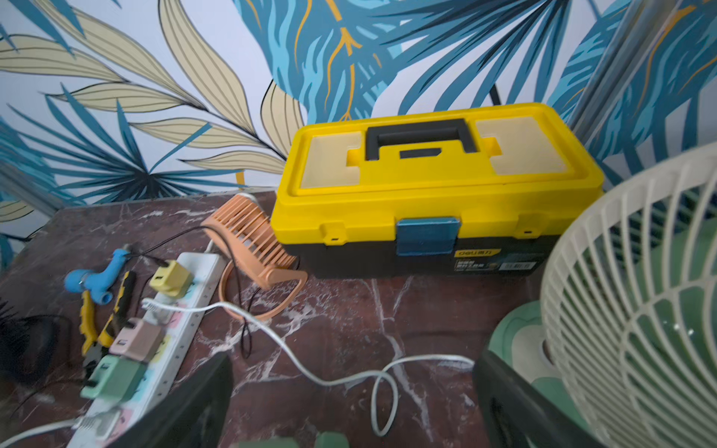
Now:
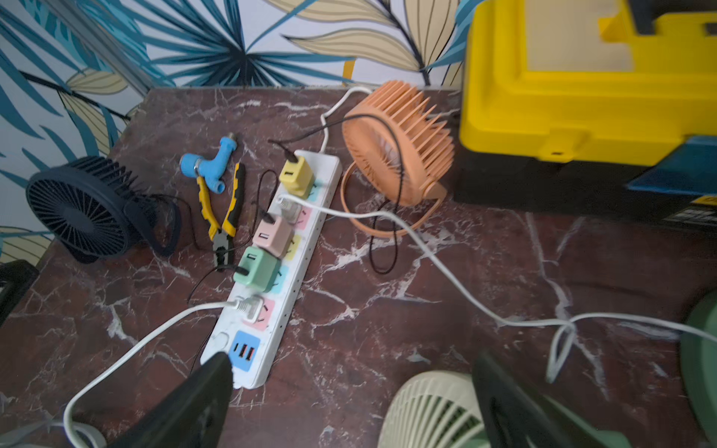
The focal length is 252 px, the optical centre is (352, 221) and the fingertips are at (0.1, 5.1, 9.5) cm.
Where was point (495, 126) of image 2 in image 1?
[286, 227]
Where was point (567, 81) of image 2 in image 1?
[318, 194]
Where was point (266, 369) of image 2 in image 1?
out of view
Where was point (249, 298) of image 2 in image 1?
[104, 412]
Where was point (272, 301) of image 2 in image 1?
[130, 411]
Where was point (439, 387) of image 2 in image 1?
out of view
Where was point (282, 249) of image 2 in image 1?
[147, 352]
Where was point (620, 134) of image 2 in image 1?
[361, 224]
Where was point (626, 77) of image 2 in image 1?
[353, 188]
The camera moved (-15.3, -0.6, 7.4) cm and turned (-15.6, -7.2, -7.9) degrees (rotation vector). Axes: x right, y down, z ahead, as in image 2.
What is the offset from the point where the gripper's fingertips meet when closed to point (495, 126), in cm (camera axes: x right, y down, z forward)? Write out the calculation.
Same point in image 1: (286, 227)
Lens distortion: small
With the camera's turn undone = (286, 227) rotated by (15.6, 7.2, 7.9) degrees = (322, 151)
Parallax in x = 322 - 495 = -173 px
Pixels from centre = 322 - 352 = -30 px
Depth = (focal length * move right - pixels from centre * move ahead) / parallax = (252 * (-15.3) - (-30) * 7.4) / (-173) = (-3855.6 - (-222)) / (-173) = -3633.6 / (-173) = 21.0 cm
Right of the camera ~ 12.0 cm
Down from the camera ~ -7.4 cm
From the fingertips = (right, down, depth) - fingertips = (12.0, -7.4, 21.0) - (0.1, 5.1, 9.5) = (11.9, -12.5, 11.5) cm
Would closing now pinch that exact spot? no
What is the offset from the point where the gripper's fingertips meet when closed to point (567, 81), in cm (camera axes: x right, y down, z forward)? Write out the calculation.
Same point in image 1: (318, 194)
Lens distortion: small
With the camera's turn undone = (318, 194) rotated by (15.6, 7.2, 7.9) degrees = (358, 119)
Parallax in x = 358 - 567 = -209 px
Pixels from centre = 358 - 352 = 6 px
Depth = (focal length * move right - pixels from centre * move ahead) / parallax = (252 * (-15.3) - 6 * 7.4) / (-209) = (-3855.6 - 44.4) / (-209) = -3900 / (-209) = 18.7 cm
Right of the camera ~ 16.0 cm
Down from the camera ~ -9.7 cm
From the fingertips = (right, down, depth) - fingertips = (16.0, -9.7, 18.7) - (0.1, 5.1, 9.5) = (15.9, -14.8, 9.2) cm
Would closing now pinch that exact spot? no
